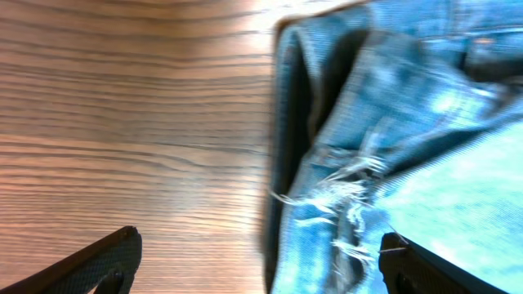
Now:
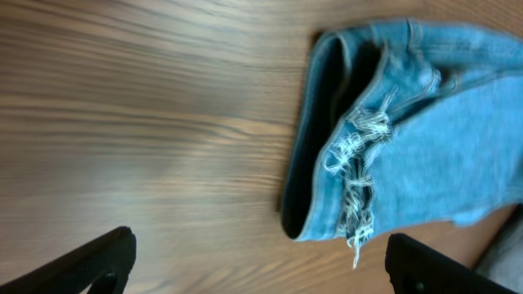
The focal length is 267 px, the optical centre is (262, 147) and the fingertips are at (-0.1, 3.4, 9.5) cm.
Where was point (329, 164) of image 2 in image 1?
[303, 217]
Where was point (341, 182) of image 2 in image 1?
[328, 238]
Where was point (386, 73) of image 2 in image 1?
[361, 92]
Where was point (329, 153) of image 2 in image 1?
[300, 205]
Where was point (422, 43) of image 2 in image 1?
[488, 20]
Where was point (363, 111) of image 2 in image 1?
[333, 152]
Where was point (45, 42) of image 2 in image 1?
out of view
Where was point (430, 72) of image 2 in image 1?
[456, 88]
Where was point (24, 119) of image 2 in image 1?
out of view
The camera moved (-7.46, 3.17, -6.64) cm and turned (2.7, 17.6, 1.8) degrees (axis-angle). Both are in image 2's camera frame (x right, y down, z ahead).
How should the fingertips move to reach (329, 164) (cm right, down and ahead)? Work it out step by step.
Match in image 1: (303, 217)
Lens distortion: small
Without the rotation = (303, 217) rotated by (-2.7, -17.6, -1.8) degrees = (223, 231)
Shift in x = 223 − 329 = -106 px
Pixels from centre = 223 − 262 = -39 px
Depth = (focal length × move right − pixels from centre × move ahead) ÷ shift = (267 × (-7.46) − (-39) × (-6.64)) ÷ (-106) = (-1991.82 − 258.96) ÷ (-106) = -2250.78 ÷ (-106) = 21.2 cm
Right of the camera = (x − centre x) × depth ÷ focal length = (329 − 262) × 21.2 ÷ 267 = 5.3 cm
Down from the camera = (y − centre y) × depth ÷ focal length = (164 − 147) × 21.2 ÷ 267 = 1.3 cm
Offset = (right, down, depth) − fingertips = (5.3, 1.3, 21.2) − (-0.1, 3.4, 9.5) = (5.4, -2.1, 11.7) cm
If I closed now, would that point be between the fingertips? no
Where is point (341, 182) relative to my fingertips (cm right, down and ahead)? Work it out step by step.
Match in image 1: (328, 238)
Lens distortion: small
Without the rotation = (328, 238) rotated by (-2.7, -17.6, -1.8) degrees = (248, 249)
Shift in x = 248 − 341 = -93 px
Pixels from centre = 248 − 262 = -14 px
Depth = (focal length × move right − pixels from centre × move ahead) ÷ shift = (267 × (-7.46) − (-14) × (-6.64)) ÷ (-93) = (-1991.82 − 92.96) ÷ (-93) = -2084.78 ÷ (-93) = 22.4 cm
Right of the camera = (x − centre x) × depth ÷ focal length = (341 − 262) × 22.4 ÷ 267 = 6.6 cm
Down from the camera = (y − centre y) × depth ÷ focal length = (182 − 147) × 22.4 ÷ 267 = 2.9 cm
Offset = (right, down, depth) − fingertips = (6.6, 2.9, 22.4) − (-0.1, 3.4, 9.5) = (6.7, -0.5, 12.9) cm
If I closed now, would that point be between the fingertips? no
